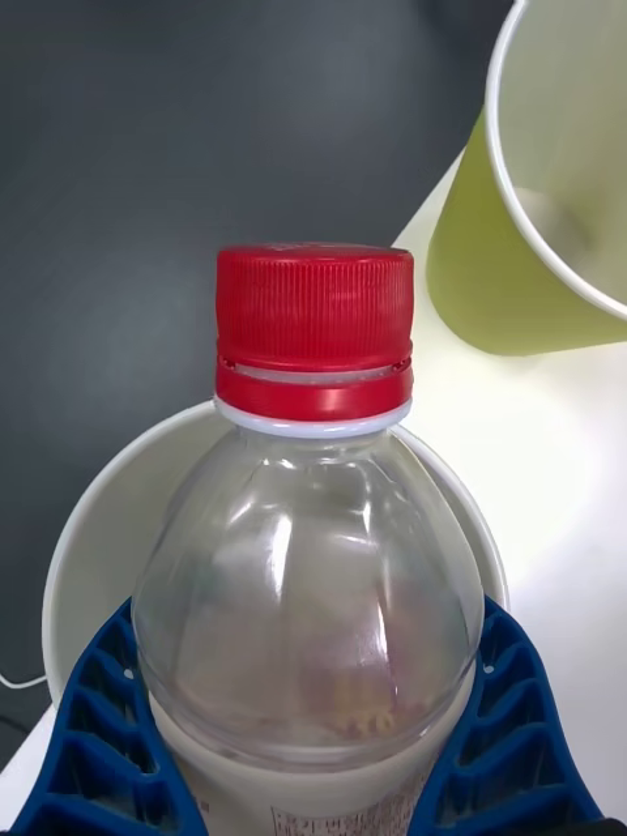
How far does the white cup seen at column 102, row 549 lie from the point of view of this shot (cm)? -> Approx. 25.3cm
